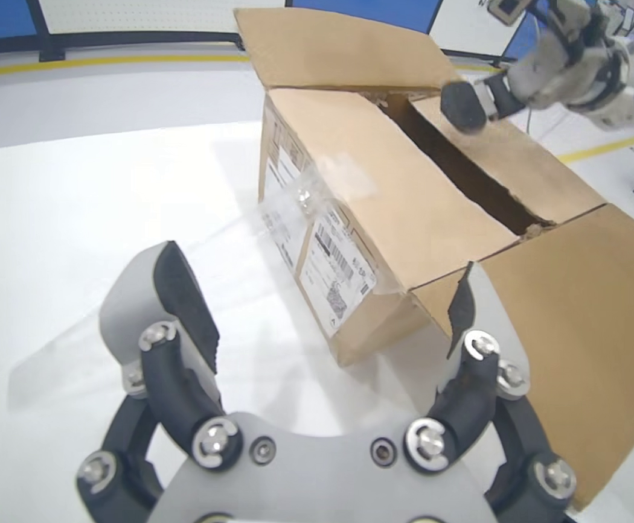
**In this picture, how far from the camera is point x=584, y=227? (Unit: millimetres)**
Close to 250 millimetres.

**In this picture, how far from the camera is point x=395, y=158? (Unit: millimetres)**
Close to 246 millimetres.

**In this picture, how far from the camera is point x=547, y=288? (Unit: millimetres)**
Close to 192 millimetres.

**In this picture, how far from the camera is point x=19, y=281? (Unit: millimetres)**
Close to 283 millimetres.

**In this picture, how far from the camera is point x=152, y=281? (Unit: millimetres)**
Close to 89 millimetres.

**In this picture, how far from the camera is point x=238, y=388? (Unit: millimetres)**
Close to 272 millimetres.

